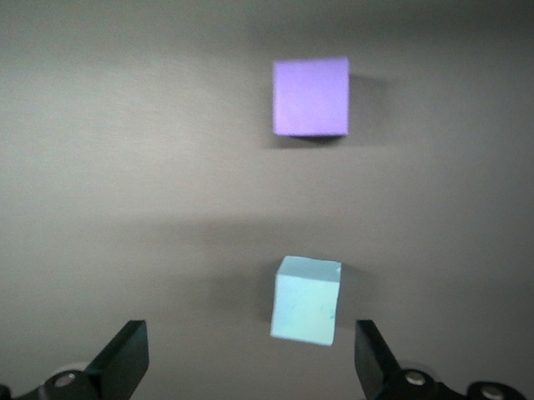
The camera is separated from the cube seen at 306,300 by 32.1 centimeters.
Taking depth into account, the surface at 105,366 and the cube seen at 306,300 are 22.9 centimeters apart.
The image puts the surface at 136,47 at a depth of 38.4 centimeters.
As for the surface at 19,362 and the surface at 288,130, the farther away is the surface at 19,362.
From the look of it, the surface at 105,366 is 11.4 centimeters from the camera.
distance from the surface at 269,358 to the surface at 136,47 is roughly 37.8 centimeters
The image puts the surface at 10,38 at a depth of 41.4 centimeters.
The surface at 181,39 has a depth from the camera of 37.3 centimeters.
